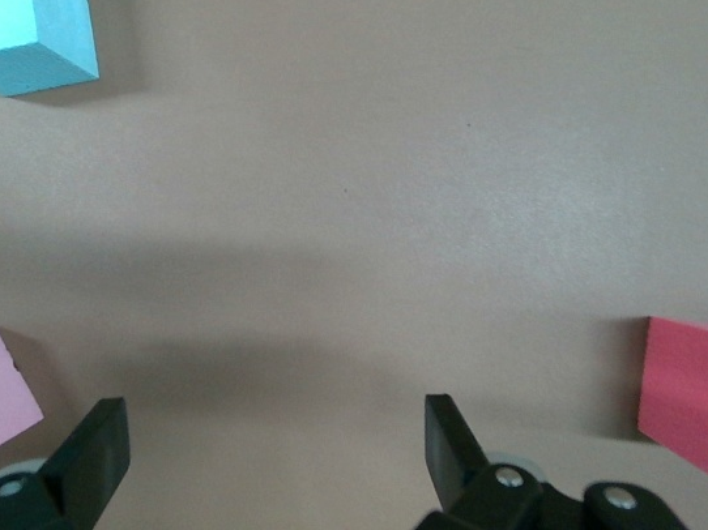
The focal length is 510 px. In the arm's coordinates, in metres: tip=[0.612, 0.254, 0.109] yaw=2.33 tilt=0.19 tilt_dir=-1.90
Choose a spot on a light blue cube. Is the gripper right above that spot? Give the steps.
Light blue cube: at (1, 15)
Going straight down, the gripper lands at: (308, 338)
Offset right in the picture ≈ -0.136 m
Offset up in the picture ≈ 0.160 m
Picture right, in the arm's axes = (cos(yaw), sin(yaw)) = (cos(2.33), sin(2.33)) = (-0.688, 0.725)
Picture up, in the arm's axes = (-sin(yaw), cos(yaw)) = (-0.725, -0.688)
Move = offset right · picture right + offset up · picture up = -0.136 · (-0.688, 0.725) + 0.160 · (-0.725, -0.688) = (-0.022, -0.209) m
Goal = tip + move = (0.612, 0.254) + (-0.022, -0.209) = (0.590, 0.045) m
Length of the move = √((-0.022)² + (-0.209)²) = 0.210 m
Lined up (within 0.02 m)? 0.210 ≥ 0.02, so no
